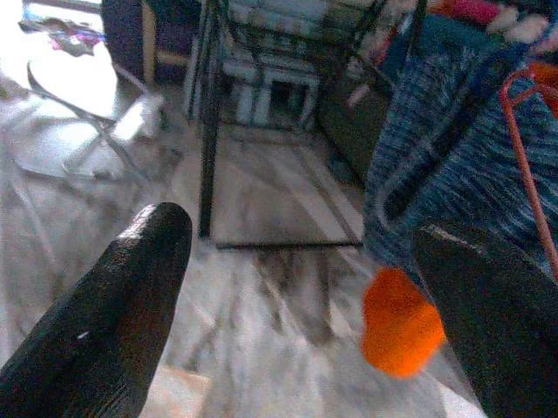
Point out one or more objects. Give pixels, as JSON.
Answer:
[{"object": "blue garment", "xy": [452, 165]}]

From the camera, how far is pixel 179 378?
798mm

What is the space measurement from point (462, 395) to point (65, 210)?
1.230m

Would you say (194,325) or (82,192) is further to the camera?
(82,192)

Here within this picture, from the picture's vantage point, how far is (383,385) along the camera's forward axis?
0.913 meters

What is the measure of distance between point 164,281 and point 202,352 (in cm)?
85.6

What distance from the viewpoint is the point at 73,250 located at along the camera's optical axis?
951 mm

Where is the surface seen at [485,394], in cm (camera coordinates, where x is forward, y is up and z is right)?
(7.1, -3.7, 4.1)

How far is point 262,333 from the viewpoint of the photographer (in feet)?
3.039

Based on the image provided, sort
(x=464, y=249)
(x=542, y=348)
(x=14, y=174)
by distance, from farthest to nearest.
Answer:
(x=14, y=174), (x=464, y=249), (x=542, y=348)

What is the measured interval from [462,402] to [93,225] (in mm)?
1127

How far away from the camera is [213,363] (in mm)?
840

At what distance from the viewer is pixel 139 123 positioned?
3.743 ft

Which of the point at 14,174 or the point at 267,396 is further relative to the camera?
the point at 14,174

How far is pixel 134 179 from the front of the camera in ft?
3.892

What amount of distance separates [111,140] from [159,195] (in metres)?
0.231

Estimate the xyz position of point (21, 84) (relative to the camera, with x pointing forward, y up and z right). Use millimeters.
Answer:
(963, 336, -705)

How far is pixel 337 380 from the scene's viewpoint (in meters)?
0.891
